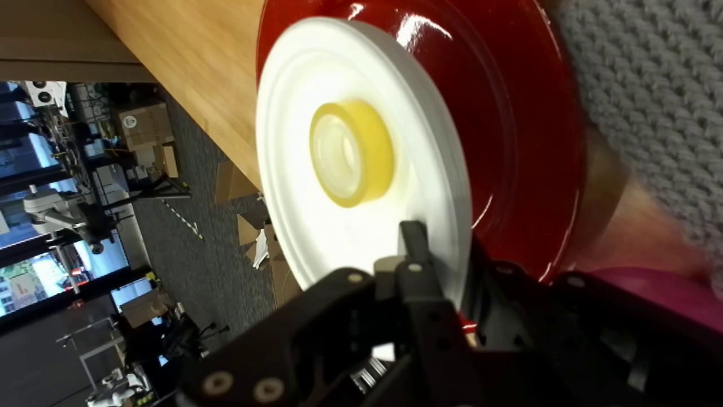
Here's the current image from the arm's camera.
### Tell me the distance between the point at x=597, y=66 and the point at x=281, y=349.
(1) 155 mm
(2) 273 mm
(1) 155 mm

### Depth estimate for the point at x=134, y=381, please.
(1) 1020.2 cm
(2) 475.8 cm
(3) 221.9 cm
(2) 475.8 cm

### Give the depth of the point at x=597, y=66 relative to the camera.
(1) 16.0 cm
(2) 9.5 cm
(1) 16.0 cm

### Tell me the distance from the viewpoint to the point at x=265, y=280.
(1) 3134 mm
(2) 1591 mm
(1) 3134 mm

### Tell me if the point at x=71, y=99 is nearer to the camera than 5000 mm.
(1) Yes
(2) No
(1) Yes

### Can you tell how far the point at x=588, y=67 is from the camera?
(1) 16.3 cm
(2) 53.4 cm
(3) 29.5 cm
(1) 16.3 cm

